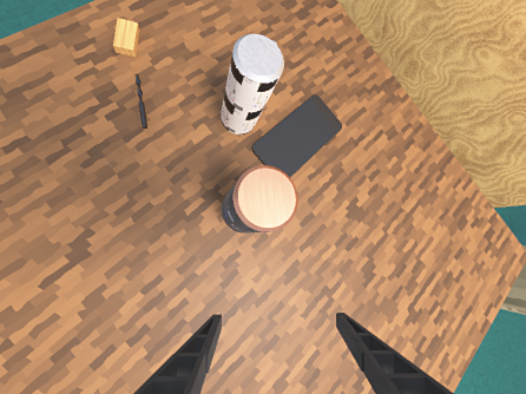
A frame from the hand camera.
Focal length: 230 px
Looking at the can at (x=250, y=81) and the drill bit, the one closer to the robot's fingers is the can.
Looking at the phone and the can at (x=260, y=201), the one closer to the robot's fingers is the can.
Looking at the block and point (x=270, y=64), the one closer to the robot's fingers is point (x=270, y=64).
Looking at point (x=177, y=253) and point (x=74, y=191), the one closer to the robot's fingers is point (x=177, y=253).
